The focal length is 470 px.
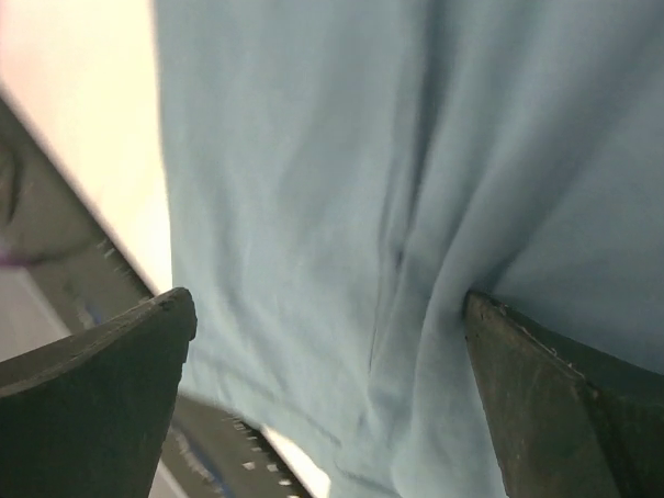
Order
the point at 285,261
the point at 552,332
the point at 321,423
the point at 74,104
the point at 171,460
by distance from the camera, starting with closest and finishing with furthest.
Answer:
the point at 552,332
the point at 285,261
the point at 321,423
the point at 74,104
the point at 171,460

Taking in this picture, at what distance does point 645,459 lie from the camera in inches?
2.34

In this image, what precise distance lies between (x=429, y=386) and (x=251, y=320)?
91 millimetres

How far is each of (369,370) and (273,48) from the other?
12.3 cm

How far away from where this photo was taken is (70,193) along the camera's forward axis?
0.293 meters

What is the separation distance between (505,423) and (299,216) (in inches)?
4.04

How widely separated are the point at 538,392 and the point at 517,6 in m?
0.090

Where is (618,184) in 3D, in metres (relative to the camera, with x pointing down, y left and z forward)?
(-0.016, -0.071, 0.112)

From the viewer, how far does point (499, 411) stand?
121 millimetres

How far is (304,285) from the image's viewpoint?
18.9 cm

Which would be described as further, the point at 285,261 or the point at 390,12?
the point at 285,261

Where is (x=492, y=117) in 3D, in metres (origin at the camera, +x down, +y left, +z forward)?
(-0.035, -0.043, 0.124)

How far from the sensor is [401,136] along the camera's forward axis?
0.468 feet

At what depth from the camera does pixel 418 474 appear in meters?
0.180

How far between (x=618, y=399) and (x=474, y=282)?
7.7 centimetres

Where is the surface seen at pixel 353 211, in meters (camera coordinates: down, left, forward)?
(-0.013, -0.008, 0.164)

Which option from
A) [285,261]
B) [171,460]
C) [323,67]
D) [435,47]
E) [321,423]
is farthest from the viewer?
[171,460]

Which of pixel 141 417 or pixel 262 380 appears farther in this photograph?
pixel 262 380

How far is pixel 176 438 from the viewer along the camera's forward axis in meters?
0.315

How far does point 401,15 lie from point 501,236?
0.068 m

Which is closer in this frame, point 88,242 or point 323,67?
point 323,67

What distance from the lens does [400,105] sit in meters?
0.139

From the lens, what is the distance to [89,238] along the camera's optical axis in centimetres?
29.8
